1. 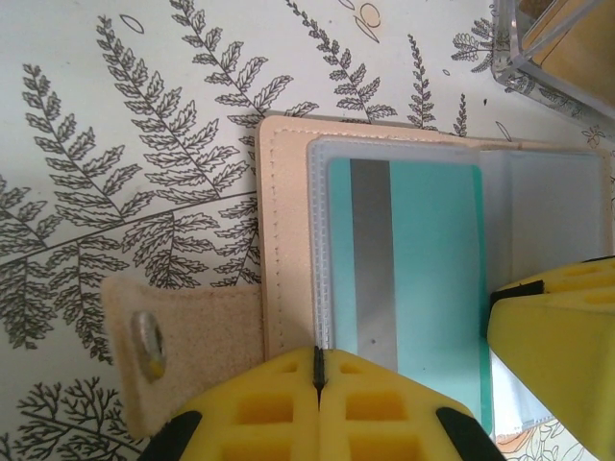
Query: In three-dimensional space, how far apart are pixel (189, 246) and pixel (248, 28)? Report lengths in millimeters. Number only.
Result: 57
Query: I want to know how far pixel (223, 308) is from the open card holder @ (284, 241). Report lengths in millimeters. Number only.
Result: 21
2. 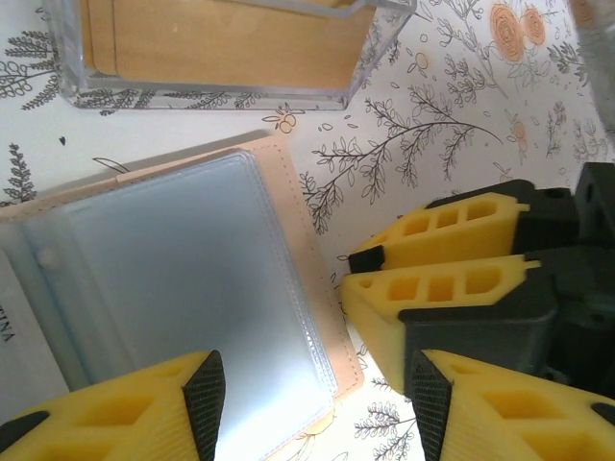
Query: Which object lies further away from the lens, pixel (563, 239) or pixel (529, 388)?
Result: pixel (563, 239)
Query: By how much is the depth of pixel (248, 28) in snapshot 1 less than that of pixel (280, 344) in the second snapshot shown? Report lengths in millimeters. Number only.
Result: 34
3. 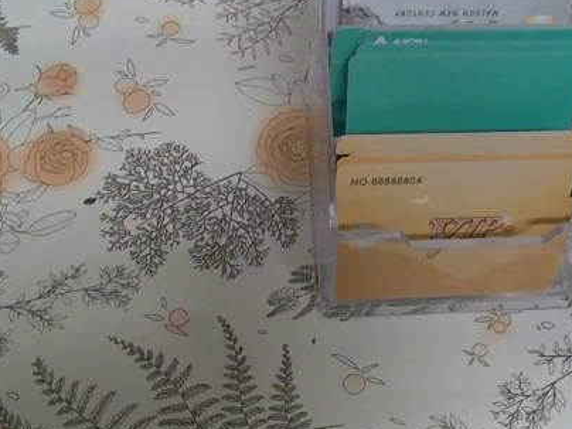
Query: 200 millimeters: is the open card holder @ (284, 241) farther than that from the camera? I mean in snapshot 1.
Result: No
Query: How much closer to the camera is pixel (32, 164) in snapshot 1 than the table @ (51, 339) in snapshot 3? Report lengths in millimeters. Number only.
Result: 141
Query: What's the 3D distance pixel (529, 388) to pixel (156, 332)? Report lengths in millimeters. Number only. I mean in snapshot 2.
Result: 93
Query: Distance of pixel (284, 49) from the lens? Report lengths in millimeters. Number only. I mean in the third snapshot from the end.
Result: 99
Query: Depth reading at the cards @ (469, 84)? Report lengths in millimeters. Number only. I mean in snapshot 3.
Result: 196
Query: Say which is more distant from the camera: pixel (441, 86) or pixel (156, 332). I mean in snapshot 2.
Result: pixel (441, 86)
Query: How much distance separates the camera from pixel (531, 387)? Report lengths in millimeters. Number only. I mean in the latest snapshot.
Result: 208
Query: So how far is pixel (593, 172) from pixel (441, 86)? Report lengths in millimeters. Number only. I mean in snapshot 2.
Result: 104
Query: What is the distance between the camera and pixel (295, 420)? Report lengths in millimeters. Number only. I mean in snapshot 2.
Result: 130
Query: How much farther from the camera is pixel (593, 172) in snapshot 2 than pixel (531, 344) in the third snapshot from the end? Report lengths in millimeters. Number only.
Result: 21
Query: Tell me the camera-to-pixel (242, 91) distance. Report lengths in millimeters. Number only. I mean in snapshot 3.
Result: 257
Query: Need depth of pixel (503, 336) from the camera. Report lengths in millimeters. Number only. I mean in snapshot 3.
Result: 216
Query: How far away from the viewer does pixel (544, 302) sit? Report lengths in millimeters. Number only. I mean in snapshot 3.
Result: 221
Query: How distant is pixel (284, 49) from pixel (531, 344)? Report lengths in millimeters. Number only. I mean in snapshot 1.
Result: 103
